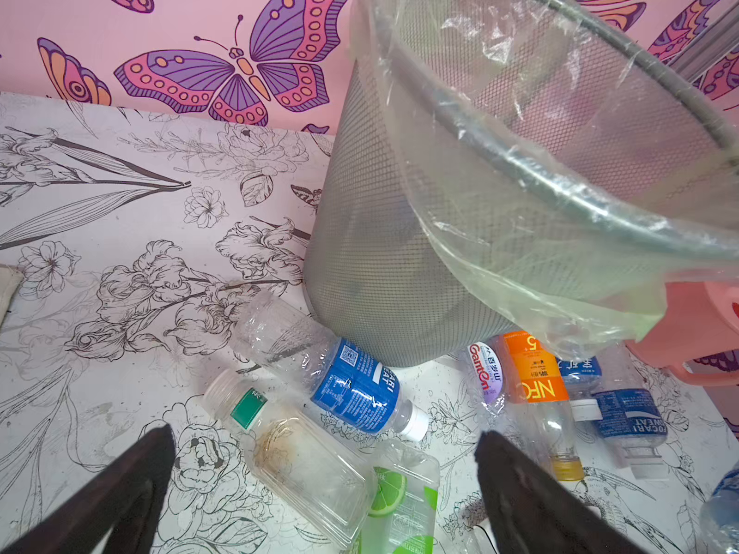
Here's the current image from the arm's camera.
Does point (29, 217) sit beyond the 10 cm mark from the camera? Answer yes or no. -> yes
Camera distance of point (460, 155)? -> Looks like 13.6 cm.
Which lies at the greater depth: point (329, 350) or point (402, 271)? -> The farther one is point (329, 350).
Order point (601, 309) and point (487, 351) by distance to the camera: which is closest? -> Point (601, 309) is in front.
From this vantage point, how far off is point (536, 403)? -> Maybe 38.5 cm.
How far is it from point (536, 403) over to point (329, 350)? -> Somewhere around 24.8 cm.
